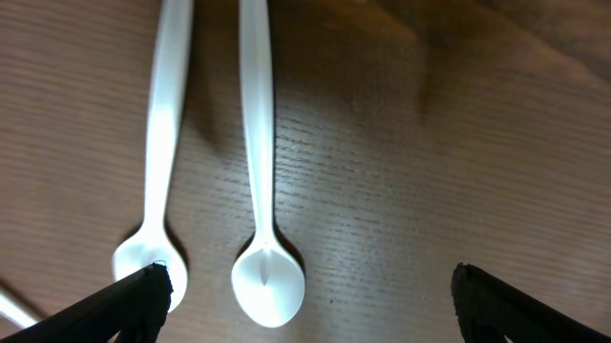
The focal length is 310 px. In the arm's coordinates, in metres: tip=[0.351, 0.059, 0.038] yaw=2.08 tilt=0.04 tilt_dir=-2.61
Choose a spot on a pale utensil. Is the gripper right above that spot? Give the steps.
Pale utensil: at (268, 279)
Going straight down, the gripper lands at: (306, 202)
Error right in the image ≈ -0.019 m
Error up in the image ≈ -0.043 m
Image right, in the arm's axes = (cos(yaw), sin(yaw)) = (cos(2.08), sin(2.08)) = (-0.487, 0.873)
Image up, in the arm's axes = (-sin(yaw), cos(yaw)) = (-0.873, -0.487)
Move = error right · image right + error up · image up = -0.019 · (-0.487, 0.873) + (-0.043) · (-0.873, -0.487) = (0.047, 0.004) m
Goal = tip + move = (0.351, 0.059) + (0.047, 0.004) = (0.398, 0.063) m
Distance to move = √(0.047² + 0.004²) = 0.047 m
Lined up (within 0.02 m)? 0.047 ≥ 0.02, so no
